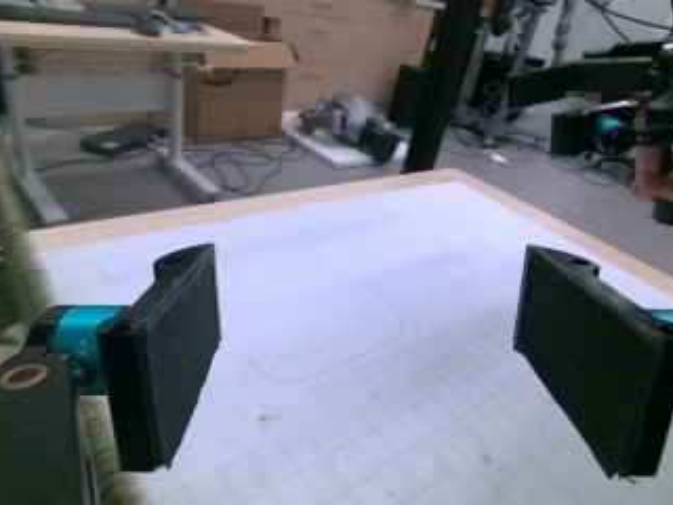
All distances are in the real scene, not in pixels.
As the crow flies, pixel 478,249 to pixel 451,386 is 23.9cm.
As the crow flies, pixel 531,402 to pixel 366,160 is 226.2cm.
As the crow flies, pixel 295,249 to pixel 373,28 is 302.4cm.
The distance from the camera to pixel 373,28 comes out to 307.8cm.
Pixel 478,249 appears at a camera distance of 54.6cm.
The camera depth at pixel 295,249 is 47.4cm.
